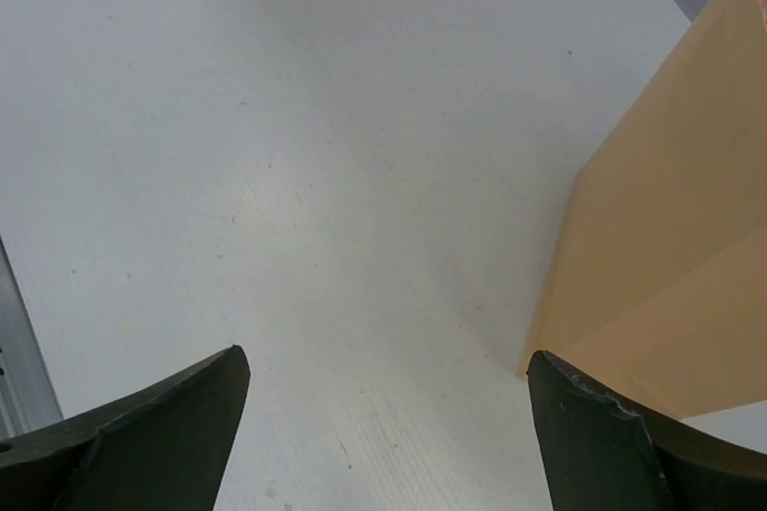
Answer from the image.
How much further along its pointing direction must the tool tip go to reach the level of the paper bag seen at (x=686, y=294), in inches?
2.7
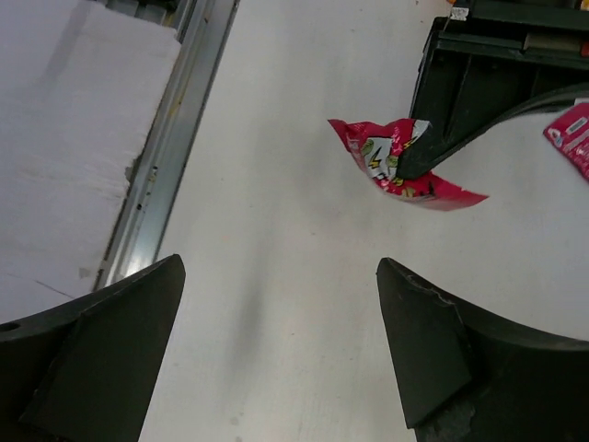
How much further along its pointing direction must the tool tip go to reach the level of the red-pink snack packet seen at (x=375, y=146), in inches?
4.2
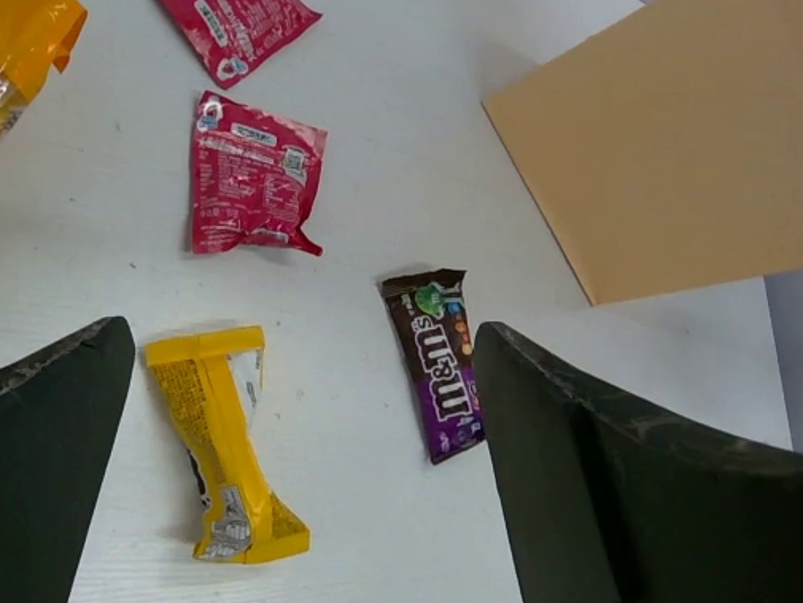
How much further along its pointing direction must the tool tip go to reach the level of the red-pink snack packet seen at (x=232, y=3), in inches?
12.0
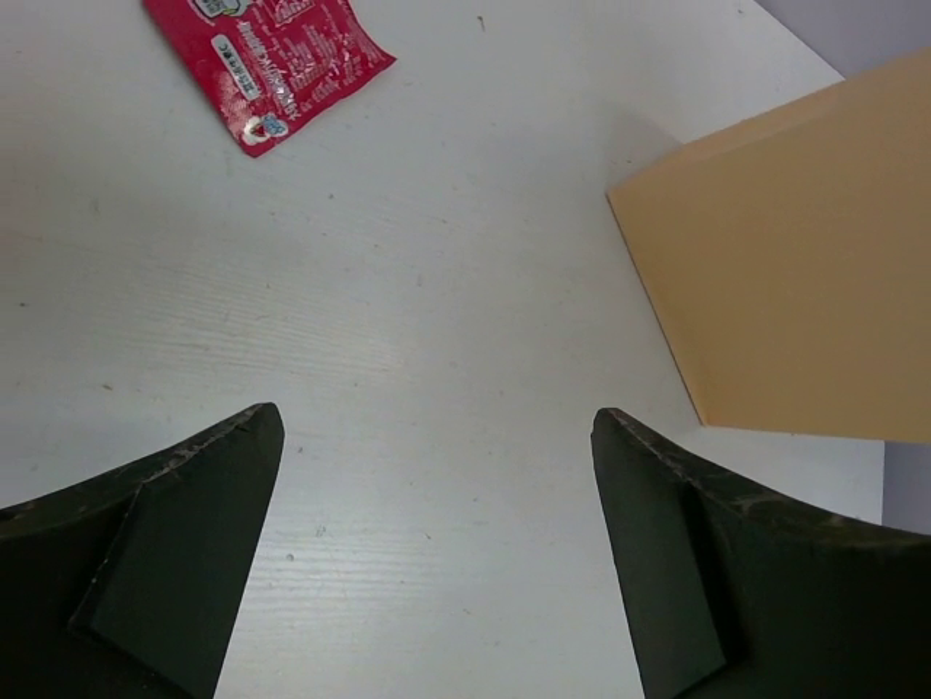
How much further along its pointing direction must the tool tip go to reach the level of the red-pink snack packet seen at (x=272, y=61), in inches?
8.5
